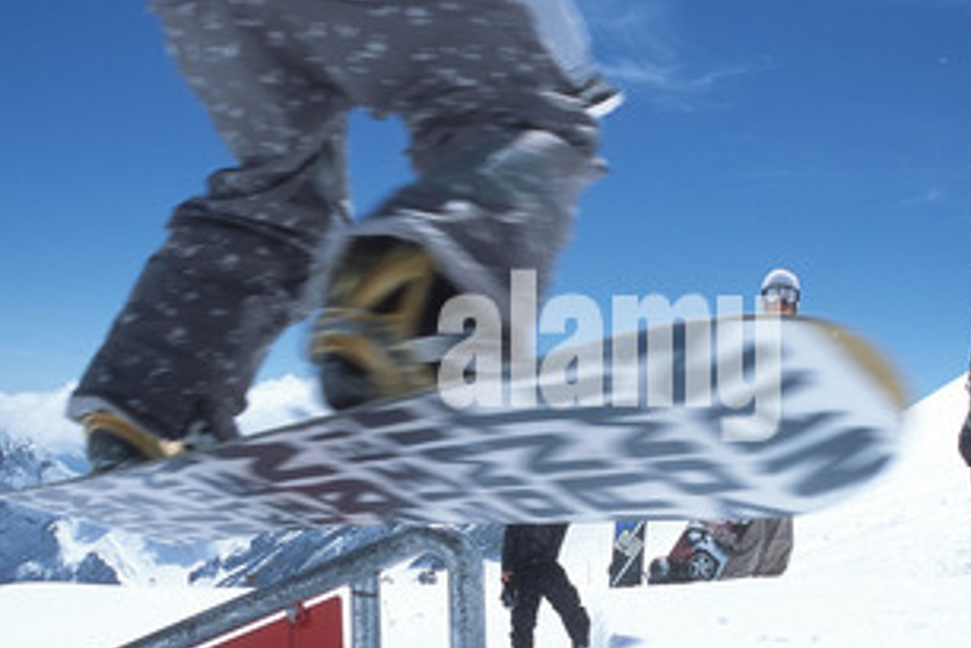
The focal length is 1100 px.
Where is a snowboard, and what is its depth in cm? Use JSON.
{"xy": [547, 443], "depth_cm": 204.0}
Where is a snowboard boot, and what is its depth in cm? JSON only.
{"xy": [379, 325], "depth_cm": 199.8}
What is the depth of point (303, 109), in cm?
251.4
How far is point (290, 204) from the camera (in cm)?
260.8
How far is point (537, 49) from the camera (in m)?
2.178
